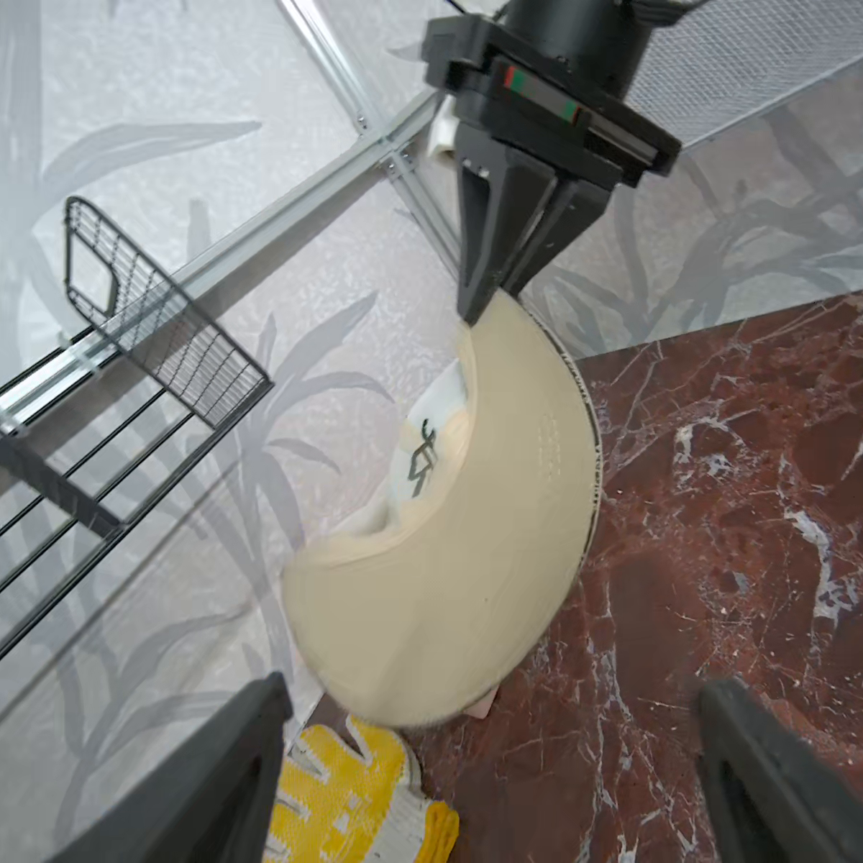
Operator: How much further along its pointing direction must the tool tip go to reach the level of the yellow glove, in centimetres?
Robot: Roughly 15.6 cm ahead of the tips.
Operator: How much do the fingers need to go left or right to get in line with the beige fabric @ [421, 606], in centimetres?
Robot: I'd say 2.7 cm to the left.
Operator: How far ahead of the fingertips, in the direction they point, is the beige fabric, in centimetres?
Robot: 8.3 cm from the fingertips.
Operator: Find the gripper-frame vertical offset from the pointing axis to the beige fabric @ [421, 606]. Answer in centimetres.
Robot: Go 6.1 cm down.
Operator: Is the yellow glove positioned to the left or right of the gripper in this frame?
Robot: Should be left.
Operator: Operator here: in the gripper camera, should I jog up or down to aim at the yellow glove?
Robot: Direction: down.
